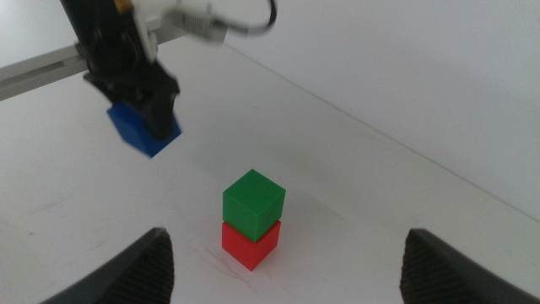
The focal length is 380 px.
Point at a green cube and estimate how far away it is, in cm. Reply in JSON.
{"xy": [254, 198], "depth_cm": 40.9}
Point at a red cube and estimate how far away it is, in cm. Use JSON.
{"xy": [248, 252], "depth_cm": 44.6}
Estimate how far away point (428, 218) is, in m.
0.56
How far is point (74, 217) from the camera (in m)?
0.50
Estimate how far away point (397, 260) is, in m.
0.50
